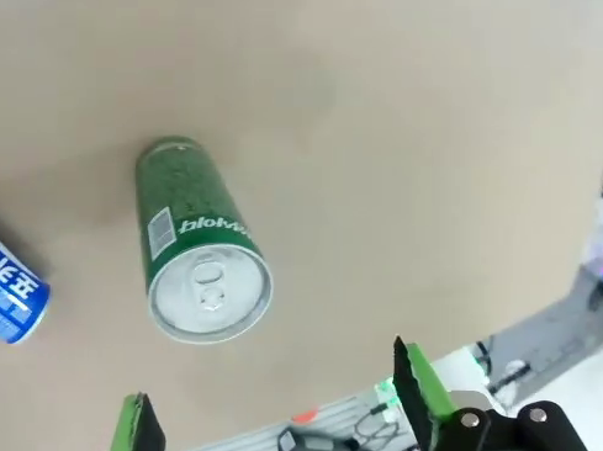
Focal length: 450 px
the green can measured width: 5 centimeters
